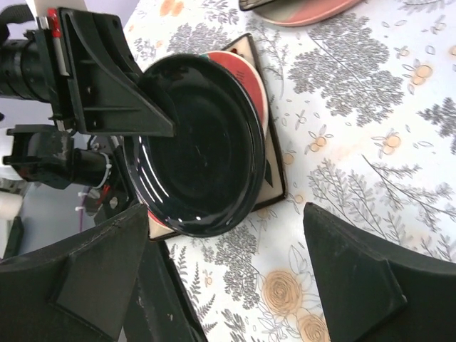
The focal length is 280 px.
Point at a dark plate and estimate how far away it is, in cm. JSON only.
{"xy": [197, 178], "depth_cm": 24.3}
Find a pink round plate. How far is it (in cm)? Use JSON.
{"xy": [290, 12], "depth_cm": 30.7}
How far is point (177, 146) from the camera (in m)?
0.251
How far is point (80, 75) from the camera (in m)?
0.228
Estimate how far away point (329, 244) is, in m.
0.110
